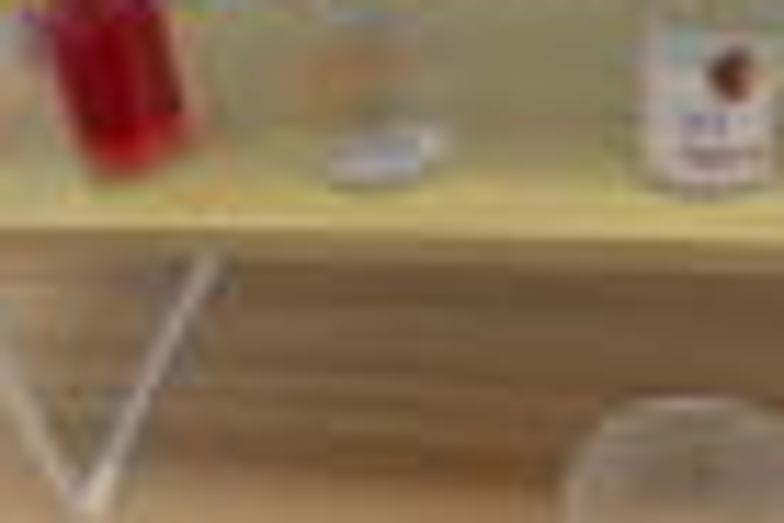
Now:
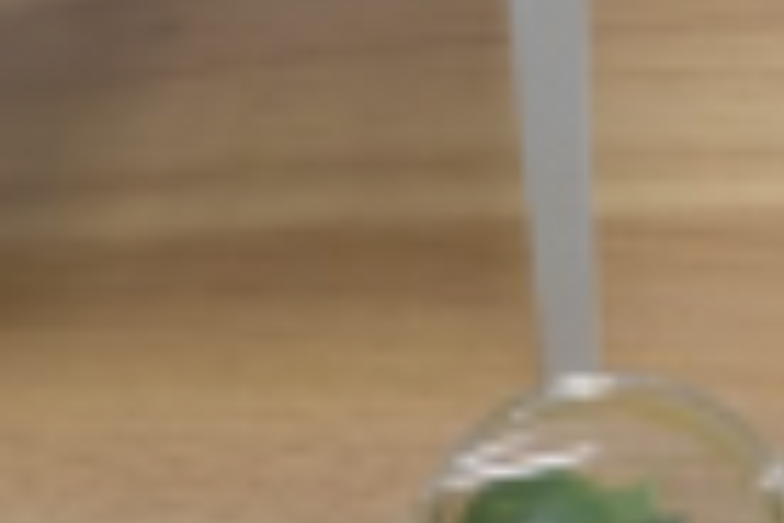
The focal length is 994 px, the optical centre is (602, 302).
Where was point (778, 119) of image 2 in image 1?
out of view
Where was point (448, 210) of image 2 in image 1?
out of view
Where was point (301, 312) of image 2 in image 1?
out of view
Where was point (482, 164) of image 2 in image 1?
out of view
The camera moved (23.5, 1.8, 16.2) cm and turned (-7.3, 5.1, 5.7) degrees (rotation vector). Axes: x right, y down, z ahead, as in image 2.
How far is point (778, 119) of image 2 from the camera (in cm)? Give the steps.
Same point in image 1: out of view, so can't triangulate
Depth by eye ≈ 29.7 cm
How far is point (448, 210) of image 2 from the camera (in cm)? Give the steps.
Same point in image 1: out of view, so can't triangulate
Depth by eye ≈ 27.0 cm
